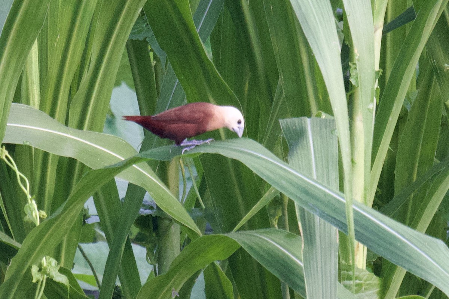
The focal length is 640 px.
Ignore everything else; how wide is the bird at <191, 122>?
1) 38 mm 2) 18 mm
1
How far is the bird at <191, 122> from the green plant stem at <195, 184>?
1) 72 mm 2) 36 mm
1
What is the real-world size of the bird at <191, 122> at its longest?
1) 316 mm 2) 149 mm 3) 217 mm 4) 102 mm
4
Camera-to-bird at <191, 122> range?
1) 1283 mm 2) 357 mm 3) 837 mm 4) 547 mm
4
